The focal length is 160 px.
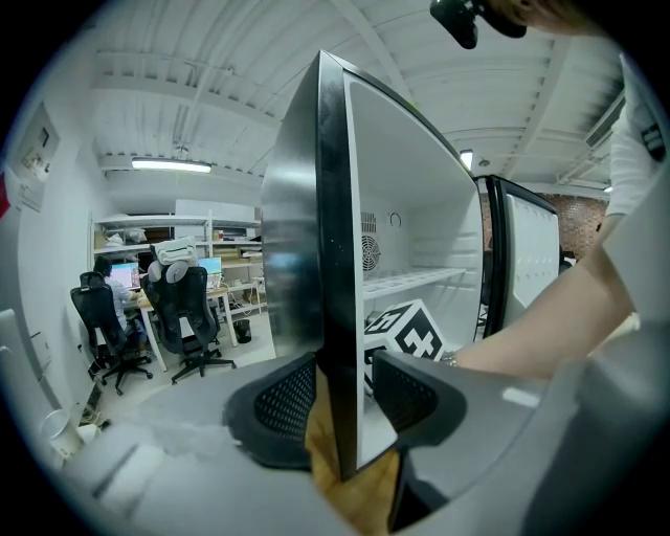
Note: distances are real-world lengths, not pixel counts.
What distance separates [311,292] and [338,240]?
0.036 metres

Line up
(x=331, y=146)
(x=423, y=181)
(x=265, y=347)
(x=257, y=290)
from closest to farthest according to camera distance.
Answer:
(x=331, y=146) < (x=423, y=181) < (x=265, y=347) < (x=257, y=290)

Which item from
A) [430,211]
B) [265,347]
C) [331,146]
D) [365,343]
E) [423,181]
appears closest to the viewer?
[331,146]

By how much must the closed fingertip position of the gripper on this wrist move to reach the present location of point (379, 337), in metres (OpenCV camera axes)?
(0.025, 0.003, 0.019)

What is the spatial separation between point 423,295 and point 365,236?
9.63 inches

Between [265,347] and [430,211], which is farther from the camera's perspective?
[265,347]

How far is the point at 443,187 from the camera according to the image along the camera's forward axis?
0.938 feet

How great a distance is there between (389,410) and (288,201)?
0.512 feet

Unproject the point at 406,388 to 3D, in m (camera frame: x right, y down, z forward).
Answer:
(0.032, 0.056, 0.063)

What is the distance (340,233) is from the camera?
8.4 centimetres

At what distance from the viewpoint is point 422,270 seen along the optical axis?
1.381 ft

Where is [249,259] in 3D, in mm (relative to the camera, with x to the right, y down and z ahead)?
(-1801, -255, 2876)

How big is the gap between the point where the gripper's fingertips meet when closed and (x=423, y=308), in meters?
0.091

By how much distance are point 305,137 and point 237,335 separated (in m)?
2.532

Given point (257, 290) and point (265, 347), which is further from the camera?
point (257, 290)

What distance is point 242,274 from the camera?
2.951 meters

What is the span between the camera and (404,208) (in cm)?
42.9

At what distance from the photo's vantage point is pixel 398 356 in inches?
3.25

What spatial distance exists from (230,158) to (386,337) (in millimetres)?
3571

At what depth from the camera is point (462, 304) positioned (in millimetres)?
334

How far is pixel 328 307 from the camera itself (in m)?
0.095

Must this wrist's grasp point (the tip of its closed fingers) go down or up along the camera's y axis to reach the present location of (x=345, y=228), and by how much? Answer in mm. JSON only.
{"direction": "up", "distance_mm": 77}

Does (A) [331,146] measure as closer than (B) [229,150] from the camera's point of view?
Yes

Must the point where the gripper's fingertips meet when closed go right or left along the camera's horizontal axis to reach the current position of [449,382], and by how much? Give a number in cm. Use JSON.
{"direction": "right", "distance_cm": 3.6}

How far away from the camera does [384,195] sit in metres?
0.349

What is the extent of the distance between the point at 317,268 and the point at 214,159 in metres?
3.618

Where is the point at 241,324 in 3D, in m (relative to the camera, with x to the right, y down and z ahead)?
(-1.414, 0.743, 1.979)
